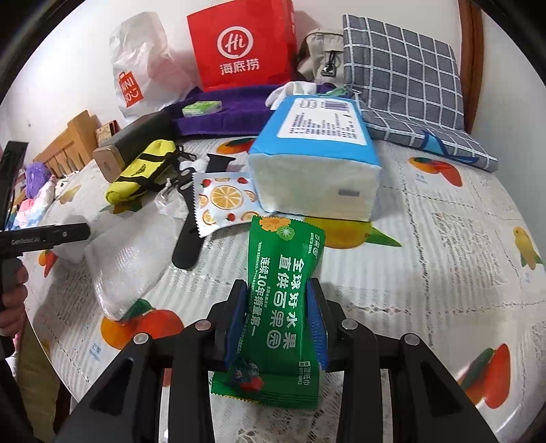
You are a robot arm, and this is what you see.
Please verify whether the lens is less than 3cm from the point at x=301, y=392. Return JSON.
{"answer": false}

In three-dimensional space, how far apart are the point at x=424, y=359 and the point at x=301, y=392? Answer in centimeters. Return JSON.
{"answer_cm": 6.1}

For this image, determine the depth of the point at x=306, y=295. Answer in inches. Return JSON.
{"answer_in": 4.4}

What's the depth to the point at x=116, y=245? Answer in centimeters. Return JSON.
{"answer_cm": 16.3}

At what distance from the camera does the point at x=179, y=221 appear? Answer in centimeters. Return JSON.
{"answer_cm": 17.1}

